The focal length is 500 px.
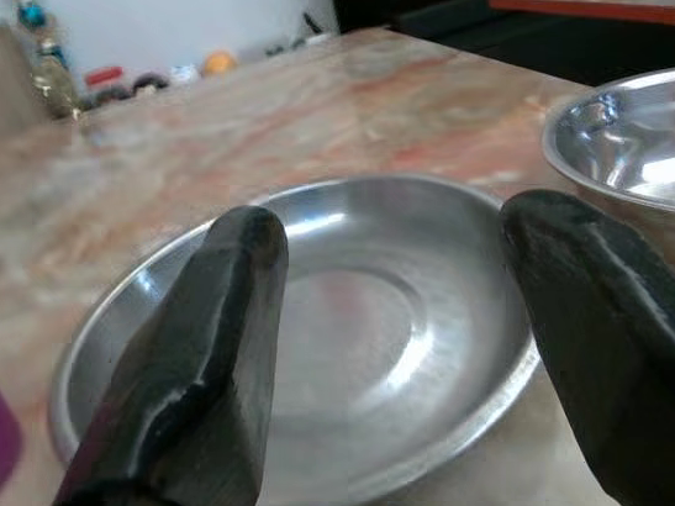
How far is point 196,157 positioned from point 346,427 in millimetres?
374

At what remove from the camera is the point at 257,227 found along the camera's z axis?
0.087 metres

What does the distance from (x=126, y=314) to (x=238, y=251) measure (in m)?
0.173

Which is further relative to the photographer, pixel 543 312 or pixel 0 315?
pixel 0 315

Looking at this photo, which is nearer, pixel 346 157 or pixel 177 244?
pixel 177 244

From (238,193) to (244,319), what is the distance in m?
0.325

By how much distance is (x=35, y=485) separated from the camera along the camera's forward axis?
17.8 cm

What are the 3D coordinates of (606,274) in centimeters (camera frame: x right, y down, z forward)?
(3.6, 0.3, 6.5)

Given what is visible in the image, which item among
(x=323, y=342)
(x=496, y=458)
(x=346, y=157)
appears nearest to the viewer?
(x=496, y=458)

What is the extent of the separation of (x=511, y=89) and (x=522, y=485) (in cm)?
37.1

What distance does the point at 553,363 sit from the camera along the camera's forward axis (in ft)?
0.269

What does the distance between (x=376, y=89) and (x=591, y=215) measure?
491 millimetres

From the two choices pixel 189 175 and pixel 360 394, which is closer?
pixel 360 394

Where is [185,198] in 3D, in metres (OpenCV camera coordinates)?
(-0.121, -0.044, 0.396)

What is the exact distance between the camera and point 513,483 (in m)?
0.136

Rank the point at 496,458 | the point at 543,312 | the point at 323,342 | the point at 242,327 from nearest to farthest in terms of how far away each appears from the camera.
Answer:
the point at 242,327 < the point at 543,312 < the point at 496,458 < the point at 323,342

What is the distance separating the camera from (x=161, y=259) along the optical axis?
24.8cm

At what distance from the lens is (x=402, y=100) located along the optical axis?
1.565 ft

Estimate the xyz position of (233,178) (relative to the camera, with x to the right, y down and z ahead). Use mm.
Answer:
(-85, -62, 408)

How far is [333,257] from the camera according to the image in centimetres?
25.2

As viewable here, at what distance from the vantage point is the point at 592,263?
68mm

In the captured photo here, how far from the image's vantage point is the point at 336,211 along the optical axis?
261mm

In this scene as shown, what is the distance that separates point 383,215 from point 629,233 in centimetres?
18.3
